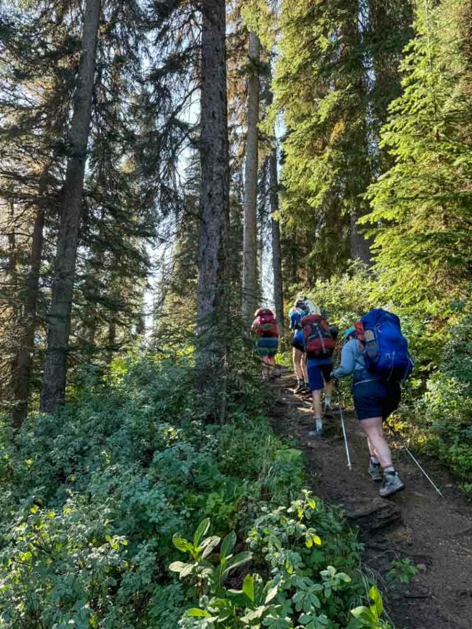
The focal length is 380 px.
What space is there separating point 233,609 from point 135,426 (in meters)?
2.58

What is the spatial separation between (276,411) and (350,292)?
11.7 feet

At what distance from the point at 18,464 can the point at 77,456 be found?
31.8 inches

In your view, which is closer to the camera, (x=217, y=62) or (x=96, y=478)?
(x=96, y=478)

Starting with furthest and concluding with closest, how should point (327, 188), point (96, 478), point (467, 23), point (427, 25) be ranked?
point (327, 188), point (467, 23), point (427, 25), point (96, 478)

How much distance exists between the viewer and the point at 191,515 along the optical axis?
3426mm

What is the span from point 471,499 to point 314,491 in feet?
5.82

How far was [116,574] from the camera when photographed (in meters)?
3.00

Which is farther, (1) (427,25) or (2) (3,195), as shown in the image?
(2) (3,195)

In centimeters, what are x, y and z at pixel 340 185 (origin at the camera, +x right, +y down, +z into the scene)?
(282, -349, 1030)

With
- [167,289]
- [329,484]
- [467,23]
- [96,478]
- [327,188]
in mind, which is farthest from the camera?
[167,289]

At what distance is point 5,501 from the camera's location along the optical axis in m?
3.47

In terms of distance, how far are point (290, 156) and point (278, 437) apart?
8.90 meters

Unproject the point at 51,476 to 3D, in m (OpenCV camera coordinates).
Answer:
(-2.12, 1.86, 4.39)

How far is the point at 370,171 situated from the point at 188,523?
982cm

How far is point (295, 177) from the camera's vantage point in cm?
1135

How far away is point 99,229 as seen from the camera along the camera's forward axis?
9.57 m

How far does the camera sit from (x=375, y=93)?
9773 millimetres

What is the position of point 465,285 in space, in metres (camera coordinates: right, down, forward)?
(3.56, -0.45, 5.93)

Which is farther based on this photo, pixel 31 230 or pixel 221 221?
pixel 31 230

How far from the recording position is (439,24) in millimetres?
6102

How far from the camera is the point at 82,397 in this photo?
6.17 meters

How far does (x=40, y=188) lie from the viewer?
28.6 ft
